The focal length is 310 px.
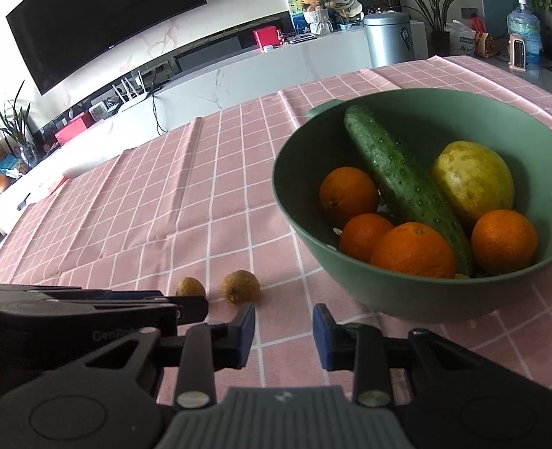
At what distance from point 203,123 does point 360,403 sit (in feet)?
1.802

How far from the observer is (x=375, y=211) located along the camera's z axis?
0.675 ft

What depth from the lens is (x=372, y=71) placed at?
501 mm

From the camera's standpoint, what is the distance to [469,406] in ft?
0.144

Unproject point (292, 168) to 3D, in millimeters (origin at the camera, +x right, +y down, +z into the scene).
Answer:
(11, -37, 202)

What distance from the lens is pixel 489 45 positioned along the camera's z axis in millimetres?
1514

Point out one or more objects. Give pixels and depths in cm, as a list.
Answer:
- sage-green plastic bowl [372, 289]: 12.6 cm

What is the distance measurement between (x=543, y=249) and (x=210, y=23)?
1.918 meters

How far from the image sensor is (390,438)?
0.132ft

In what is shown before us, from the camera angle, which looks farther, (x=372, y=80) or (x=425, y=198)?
(x=372, y=80)

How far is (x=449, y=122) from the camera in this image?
218 millimetres

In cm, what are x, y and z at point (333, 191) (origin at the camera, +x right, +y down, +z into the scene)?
(3.9, -2.3, 20.6)

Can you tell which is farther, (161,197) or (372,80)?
(372,80)

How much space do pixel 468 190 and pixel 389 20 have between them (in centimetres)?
148.0

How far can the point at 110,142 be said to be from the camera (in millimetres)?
1625

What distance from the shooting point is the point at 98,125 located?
155.1 centimetres

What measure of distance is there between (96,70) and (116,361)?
210.3 cm

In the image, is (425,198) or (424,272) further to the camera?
(425,198)
